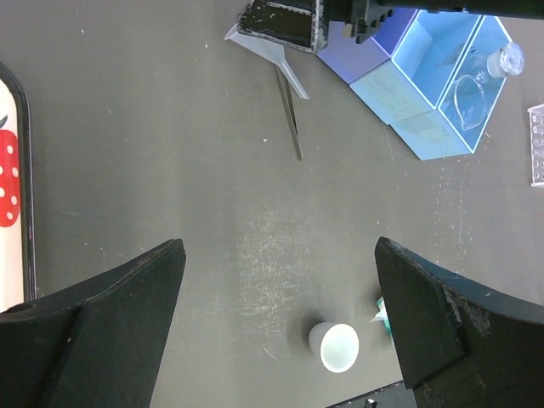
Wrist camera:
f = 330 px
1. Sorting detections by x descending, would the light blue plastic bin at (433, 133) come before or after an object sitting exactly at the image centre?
before
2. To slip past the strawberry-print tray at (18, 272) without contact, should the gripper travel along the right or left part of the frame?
right
